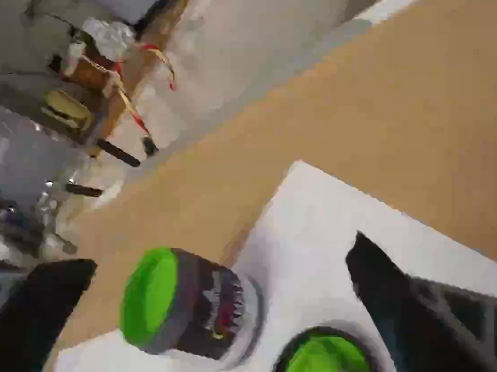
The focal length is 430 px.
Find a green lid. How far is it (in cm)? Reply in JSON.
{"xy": [149, 292], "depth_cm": 31.3}
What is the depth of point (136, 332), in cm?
28.5
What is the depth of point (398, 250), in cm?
24.2
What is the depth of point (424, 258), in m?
0.228
